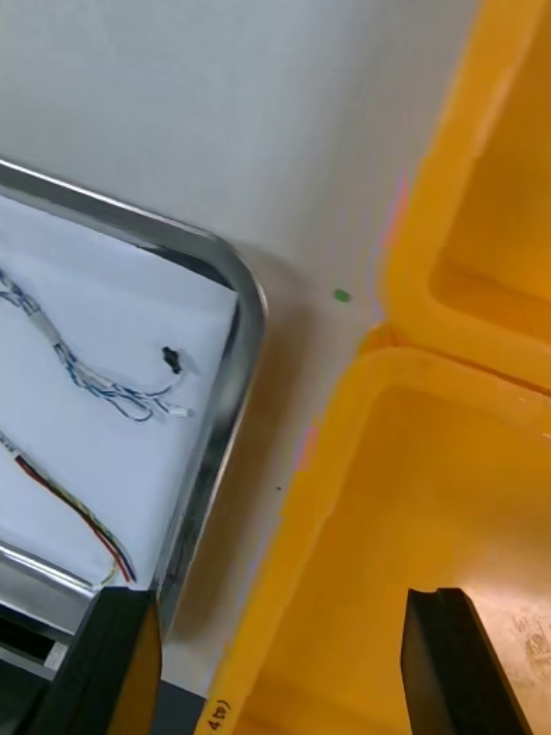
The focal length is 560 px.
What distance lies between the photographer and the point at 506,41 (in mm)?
154

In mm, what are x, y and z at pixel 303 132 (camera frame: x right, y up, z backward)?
(12, 103, -236)

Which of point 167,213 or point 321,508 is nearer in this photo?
point 321,508

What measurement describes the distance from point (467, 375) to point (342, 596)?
17.9 cm

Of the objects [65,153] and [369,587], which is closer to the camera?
[65,153]

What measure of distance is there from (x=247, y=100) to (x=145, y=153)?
2.13 inches

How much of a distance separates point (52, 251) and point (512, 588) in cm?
29.2

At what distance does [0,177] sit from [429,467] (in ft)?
0.786

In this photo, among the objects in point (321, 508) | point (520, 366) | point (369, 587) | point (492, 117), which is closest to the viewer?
point (492, 117)

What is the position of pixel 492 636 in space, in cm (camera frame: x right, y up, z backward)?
(11.7, -14.5, -30.3)

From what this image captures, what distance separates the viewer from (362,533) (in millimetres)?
298

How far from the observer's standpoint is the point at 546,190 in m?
0.222

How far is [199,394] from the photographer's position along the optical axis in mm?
285

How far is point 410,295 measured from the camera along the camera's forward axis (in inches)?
7.26

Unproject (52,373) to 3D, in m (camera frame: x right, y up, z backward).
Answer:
(-0.121, -0.003, -0.301)

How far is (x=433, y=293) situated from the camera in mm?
186

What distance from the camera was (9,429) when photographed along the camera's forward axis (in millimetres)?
321

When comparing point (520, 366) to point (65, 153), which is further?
point (65, 153)

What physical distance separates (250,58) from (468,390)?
0.542ft

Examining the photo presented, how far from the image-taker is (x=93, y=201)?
0.232 m

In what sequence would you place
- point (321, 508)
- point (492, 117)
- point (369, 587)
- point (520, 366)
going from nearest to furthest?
point (492, 117) < point (520, 366) < point (321, 508) < point (369, 587)

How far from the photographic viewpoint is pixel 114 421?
0.303 meters

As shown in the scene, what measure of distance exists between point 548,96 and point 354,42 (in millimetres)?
81
